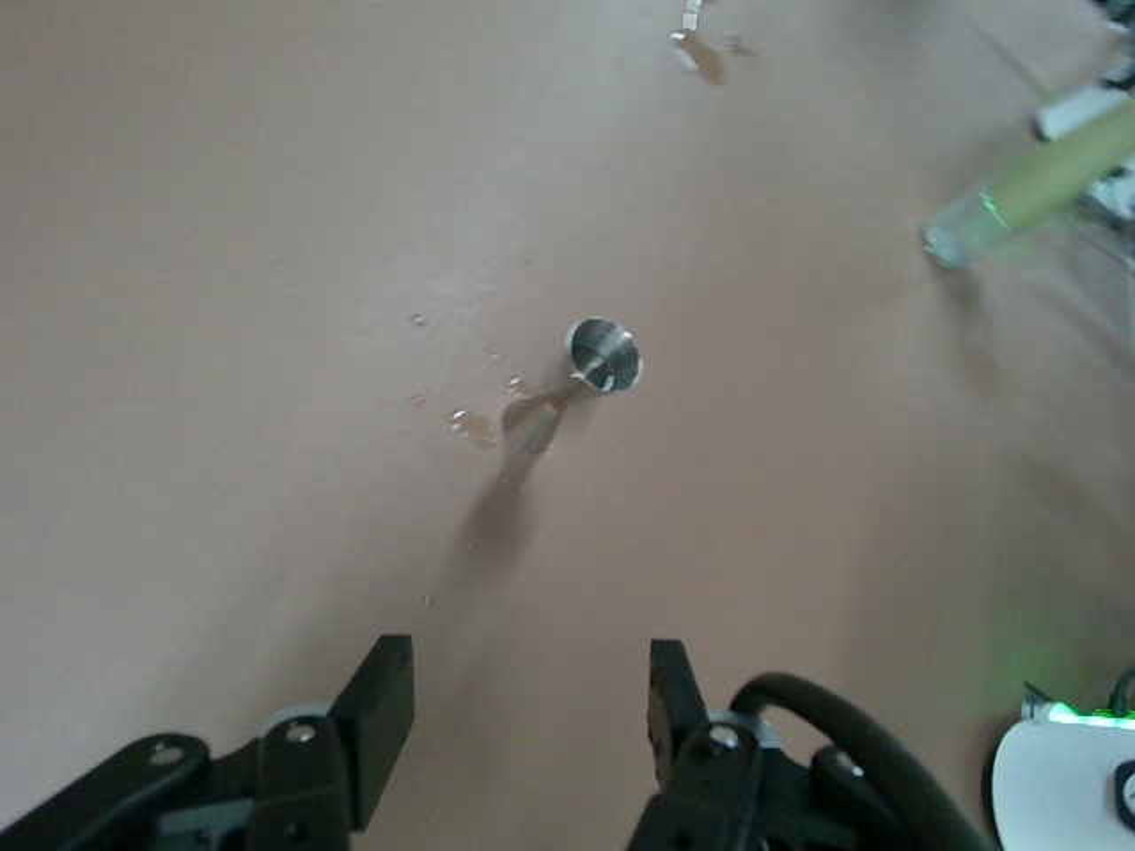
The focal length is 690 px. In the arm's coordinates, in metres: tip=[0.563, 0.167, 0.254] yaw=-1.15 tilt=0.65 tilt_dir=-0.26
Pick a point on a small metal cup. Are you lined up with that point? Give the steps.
Small metal cup: at (603, 351)
Where the gripper would land if it went straight down: (358, 713)
Error right in the picture ≈ 0.102 m
Error up in the picture ≈ 0.192 m
Picture right, in the arm's axes = (cos(yaw), sin(yaw)) = (cos(-1.15), sin(-1.15)) = (0.408, -0.913)
Picture up, in the arm's axes = (-sin(yaw), cos(yaw)) = (0.913, 0.408)
Move = error right · picture right + error up · picture up = 0.102 · (0.408, -0.913) + 0.192 · (0.913, 0.408) = (0.217, -0.015) m
New position = tip + move = (0.563, 0.167) + (0.217, -0.015) = (0.780, 0.152) m
Distance to move = √(0.217² + (-0.015)²) = 0.218 m
Lined up (within 0.02 m)? 0.218 ≥ 0.02, so no
